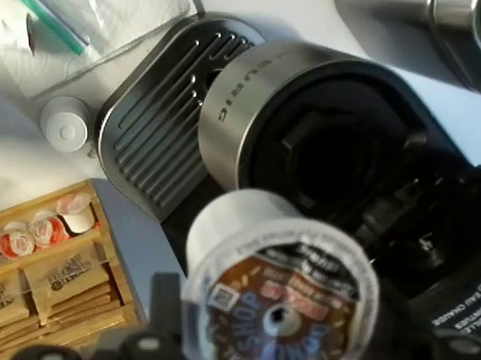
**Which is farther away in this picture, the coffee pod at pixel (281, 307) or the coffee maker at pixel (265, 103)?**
Measured from the camera, the farther of the coffee pod at pixel (281, 307) and the coffee maker at pixel (265, 103) is the coffee maker.

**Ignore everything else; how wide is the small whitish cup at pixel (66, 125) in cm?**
The real width of the small whitish cup at pixel (66, 125) is roughly 5 cm.

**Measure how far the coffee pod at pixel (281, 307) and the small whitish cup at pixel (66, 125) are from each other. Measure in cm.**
The segment joining the coffee pod at pixel (281, 307) and the small whitish cup at pixel (66, 125) has a length of 45 cm.

